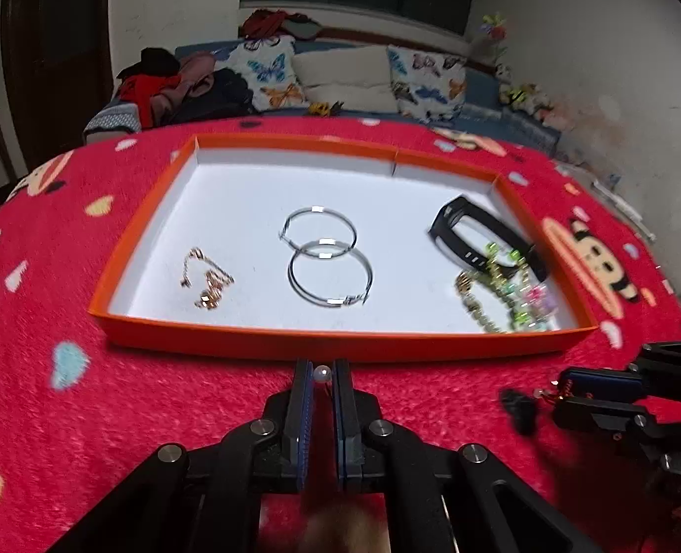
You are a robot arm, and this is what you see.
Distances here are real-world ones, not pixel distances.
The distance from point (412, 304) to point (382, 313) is 21 mm.
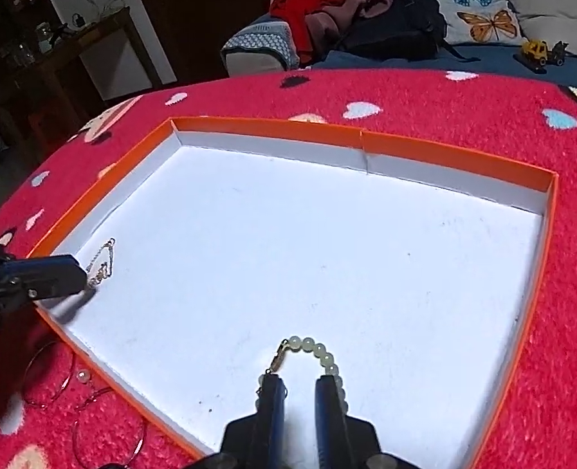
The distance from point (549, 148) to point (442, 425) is 203 mm.
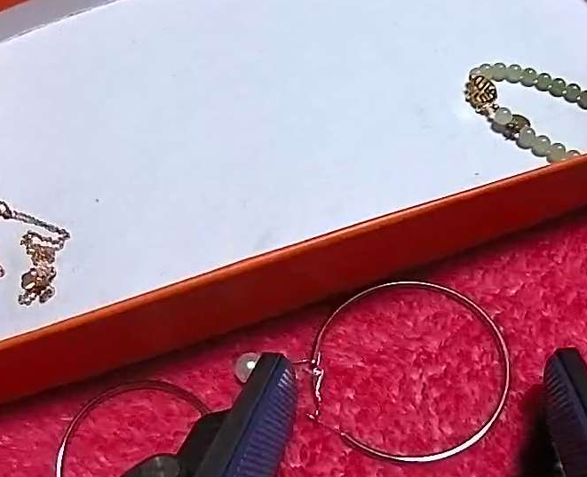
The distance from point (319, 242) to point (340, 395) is 39 mm.
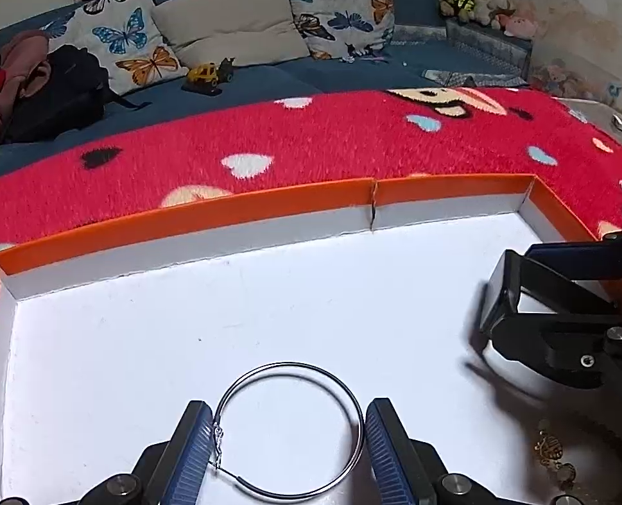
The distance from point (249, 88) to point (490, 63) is 1320 mm.
